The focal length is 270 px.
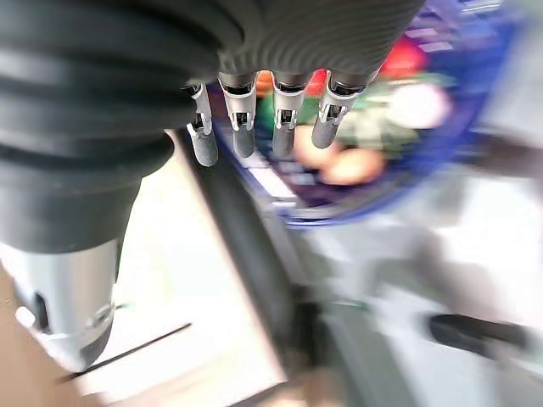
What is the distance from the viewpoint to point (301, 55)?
0.254 ft

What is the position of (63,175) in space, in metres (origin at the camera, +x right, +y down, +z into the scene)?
(-0.034, -0.007, 0.047)

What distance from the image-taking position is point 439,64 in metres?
0.35

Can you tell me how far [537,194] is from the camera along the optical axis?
21.08 inches

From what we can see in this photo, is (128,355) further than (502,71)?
Yes

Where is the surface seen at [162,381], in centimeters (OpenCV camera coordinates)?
(-16.7, 28.8, 46.4)

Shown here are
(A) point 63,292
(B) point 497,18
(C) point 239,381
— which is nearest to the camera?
(A) point 63,292

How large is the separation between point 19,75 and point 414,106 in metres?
0.46

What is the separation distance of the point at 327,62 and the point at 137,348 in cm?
53.4

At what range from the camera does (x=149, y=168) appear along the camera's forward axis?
0.06 meters

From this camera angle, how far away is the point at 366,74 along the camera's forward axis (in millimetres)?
101

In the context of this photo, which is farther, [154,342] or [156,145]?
[154,342]

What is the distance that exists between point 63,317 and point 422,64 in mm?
477

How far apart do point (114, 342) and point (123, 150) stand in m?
0.53

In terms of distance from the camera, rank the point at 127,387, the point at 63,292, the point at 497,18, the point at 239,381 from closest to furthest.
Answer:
the point at 63,292 → the point at 497,18 → the point at 239,381 → the point at 127,387

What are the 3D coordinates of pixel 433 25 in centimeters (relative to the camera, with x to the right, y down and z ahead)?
(19.9, -21.8, 30.4)

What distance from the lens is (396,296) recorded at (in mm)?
707

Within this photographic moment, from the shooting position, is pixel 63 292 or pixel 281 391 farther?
pixel 281 391

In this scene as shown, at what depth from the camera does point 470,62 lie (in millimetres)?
293

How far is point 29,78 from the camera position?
0.04 meters

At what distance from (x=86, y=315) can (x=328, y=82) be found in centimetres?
13.4

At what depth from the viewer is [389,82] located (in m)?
0.40

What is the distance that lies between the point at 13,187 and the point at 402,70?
0.47m
